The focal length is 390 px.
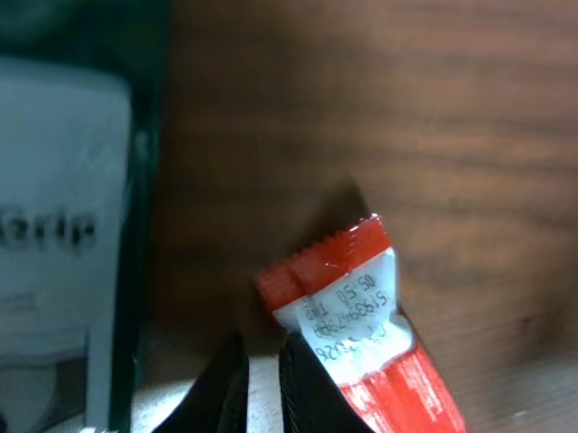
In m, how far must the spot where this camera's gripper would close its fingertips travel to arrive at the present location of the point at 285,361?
0.008

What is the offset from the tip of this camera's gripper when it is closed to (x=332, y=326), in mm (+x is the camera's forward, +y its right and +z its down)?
(1, 19, -7)

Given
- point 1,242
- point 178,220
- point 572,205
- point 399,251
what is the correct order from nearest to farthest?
point 1,242 < point 178,220 < point 399,251 < point 572,205

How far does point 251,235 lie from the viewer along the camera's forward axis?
0.309 feet

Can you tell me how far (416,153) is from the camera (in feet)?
0.354

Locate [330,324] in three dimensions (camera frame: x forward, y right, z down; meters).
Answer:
(0.095, 0.010, 0.026)

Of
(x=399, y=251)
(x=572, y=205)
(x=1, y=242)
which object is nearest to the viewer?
(x=1, y=242)

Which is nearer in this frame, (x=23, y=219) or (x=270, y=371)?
(x=23, y=219)

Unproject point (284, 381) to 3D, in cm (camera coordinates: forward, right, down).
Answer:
(9.5, -0.1, 4.0)

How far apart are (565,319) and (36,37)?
17.5cm

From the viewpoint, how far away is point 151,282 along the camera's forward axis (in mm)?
87

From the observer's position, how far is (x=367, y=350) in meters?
0.101

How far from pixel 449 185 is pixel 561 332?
0.077 meters

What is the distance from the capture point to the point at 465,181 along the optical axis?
116 mm

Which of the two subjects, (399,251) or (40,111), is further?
(399,251)

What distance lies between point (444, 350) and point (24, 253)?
11.7 cm

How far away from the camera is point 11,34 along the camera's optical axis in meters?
0.063

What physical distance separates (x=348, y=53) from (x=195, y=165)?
4.6 cm

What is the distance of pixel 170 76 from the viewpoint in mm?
81

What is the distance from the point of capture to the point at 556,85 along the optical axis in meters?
0.123

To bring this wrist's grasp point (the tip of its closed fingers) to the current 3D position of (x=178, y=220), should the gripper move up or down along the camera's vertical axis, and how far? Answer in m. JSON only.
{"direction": "up", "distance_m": 0.033}

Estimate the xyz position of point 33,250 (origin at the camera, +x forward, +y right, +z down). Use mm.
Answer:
(64, -44, 6)

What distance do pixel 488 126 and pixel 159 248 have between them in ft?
0.317

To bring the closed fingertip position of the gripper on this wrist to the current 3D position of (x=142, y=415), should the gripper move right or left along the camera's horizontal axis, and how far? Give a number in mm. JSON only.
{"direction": "left", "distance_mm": 27}

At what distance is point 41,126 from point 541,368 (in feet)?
0.553

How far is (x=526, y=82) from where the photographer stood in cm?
11.8

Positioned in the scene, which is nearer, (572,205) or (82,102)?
(82,102)
